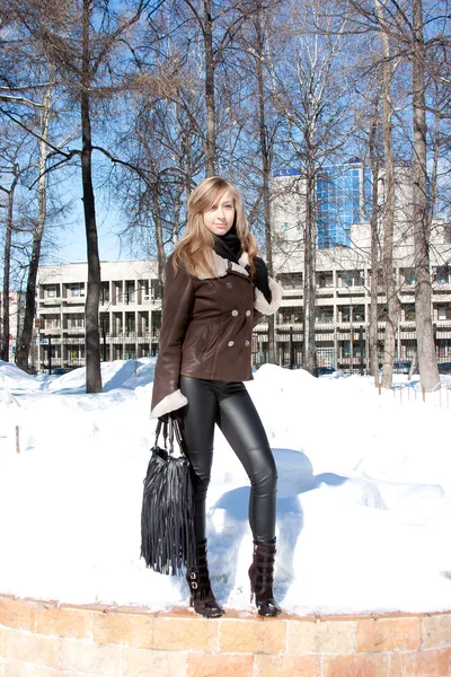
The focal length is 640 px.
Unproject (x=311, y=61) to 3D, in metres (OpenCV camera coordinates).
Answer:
(2.89, -9.26, 21.28)

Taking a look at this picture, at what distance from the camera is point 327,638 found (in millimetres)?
2469

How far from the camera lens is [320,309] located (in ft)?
230

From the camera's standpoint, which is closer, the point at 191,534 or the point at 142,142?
the point at 191,534

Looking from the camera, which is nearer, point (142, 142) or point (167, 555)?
point (167, 555)

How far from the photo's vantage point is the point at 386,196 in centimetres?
1692

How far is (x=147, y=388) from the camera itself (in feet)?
42.6

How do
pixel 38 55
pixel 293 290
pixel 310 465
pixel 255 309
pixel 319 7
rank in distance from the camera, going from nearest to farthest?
1. pixel 255 309
2. pixel 310 465
3. pixel 38 55
4. pixel 319 7
5. pixel 293 290

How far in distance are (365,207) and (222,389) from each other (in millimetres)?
20984

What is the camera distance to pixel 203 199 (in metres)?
2.76

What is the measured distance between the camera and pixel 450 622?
2.53 metres

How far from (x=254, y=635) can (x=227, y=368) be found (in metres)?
1.05

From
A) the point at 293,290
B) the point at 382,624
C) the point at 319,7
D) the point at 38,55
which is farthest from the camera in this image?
the point at 293,290

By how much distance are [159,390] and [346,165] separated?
69.4 ft

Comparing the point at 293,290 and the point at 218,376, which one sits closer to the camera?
the point at 218,376

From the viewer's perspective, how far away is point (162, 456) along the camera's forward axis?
9.07 feet

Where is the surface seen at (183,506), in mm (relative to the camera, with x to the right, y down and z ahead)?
(-175, 694, 2637)

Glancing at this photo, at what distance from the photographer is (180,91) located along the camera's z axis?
44.0ft

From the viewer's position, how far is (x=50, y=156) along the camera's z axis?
1462 centimetres

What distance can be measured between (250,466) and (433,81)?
9.97 metres

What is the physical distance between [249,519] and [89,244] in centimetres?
1161

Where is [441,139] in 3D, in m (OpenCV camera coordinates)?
(3.92, -3.62, 11.56)

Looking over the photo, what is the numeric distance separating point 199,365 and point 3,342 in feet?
82.0
